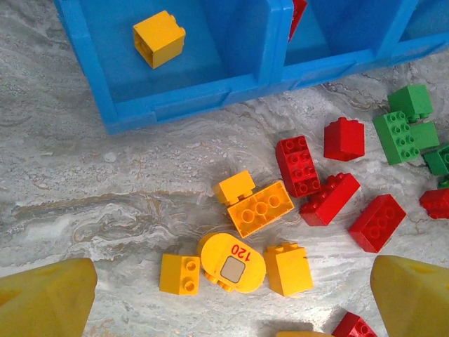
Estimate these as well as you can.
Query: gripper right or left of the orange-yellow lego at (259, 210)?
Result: left
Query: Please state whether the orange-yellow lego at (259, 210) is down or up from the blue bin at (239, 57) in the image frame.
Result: down
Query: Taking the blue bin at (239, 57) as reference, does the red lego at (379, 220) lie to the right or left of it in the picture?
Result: right
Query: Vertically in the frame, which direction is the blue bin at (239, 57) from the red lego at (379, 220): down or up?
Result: up
